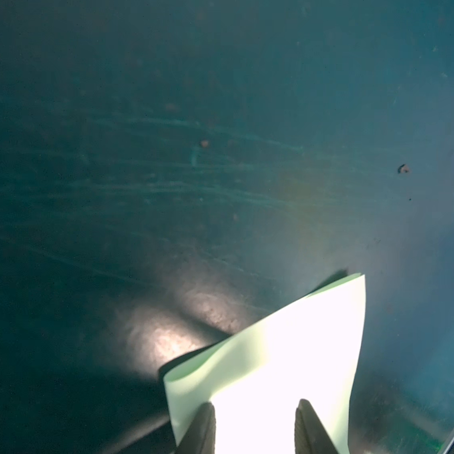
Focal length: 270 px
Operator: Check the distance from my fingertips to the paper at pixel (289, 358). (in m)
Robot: 0.028
